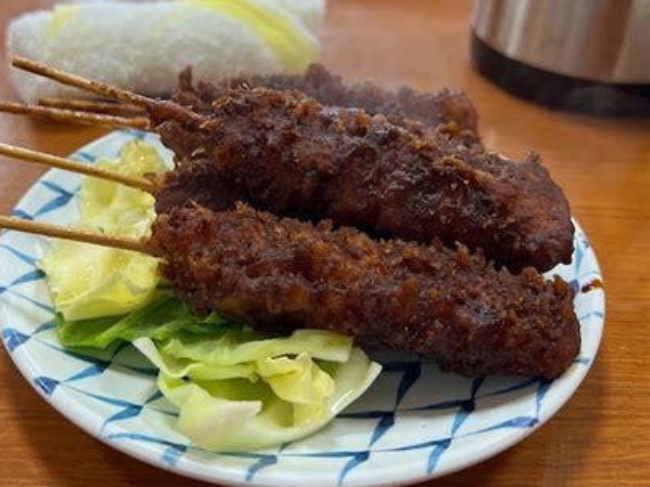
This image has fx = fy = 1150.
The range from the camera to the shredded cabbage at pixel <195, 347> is 0.311 metres.
